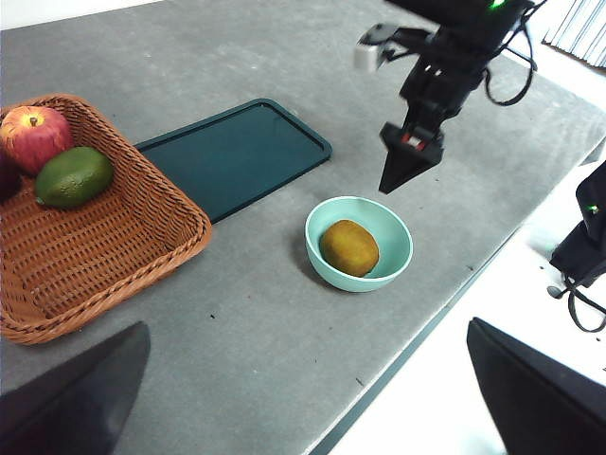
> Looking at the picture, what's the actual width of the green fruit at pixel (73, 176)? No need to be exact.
About 5 centimeters.
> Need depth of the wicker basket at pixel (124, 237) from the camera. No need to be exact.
About 46 centimeters.
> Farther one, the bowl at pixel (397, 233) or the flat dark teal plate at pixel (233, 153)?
The flat dark teal plate.
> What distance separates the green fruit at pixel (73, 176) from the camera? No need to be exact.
About 44 centimeters.
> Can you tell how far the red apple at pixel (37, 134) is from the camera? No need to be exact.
About 45 centimeters.
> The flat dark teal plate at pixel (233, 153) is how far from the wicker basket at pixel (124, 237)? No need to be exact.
About 20 centimeters.
